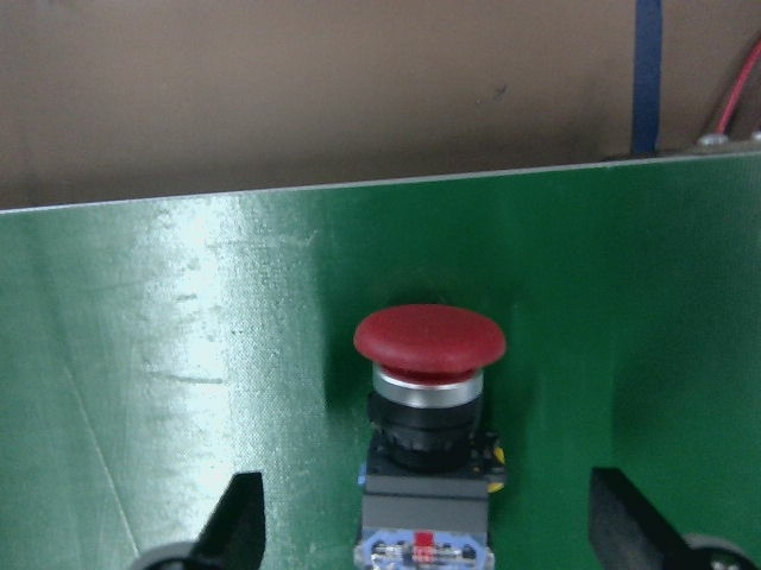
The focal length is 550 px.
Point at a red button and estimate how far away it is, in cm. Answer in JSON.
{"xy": [421, 341], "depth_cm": 14.7}
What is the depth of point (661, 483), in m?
0.170
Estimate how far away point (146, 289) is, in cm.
17.0
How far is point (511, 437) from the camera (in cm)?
17.1
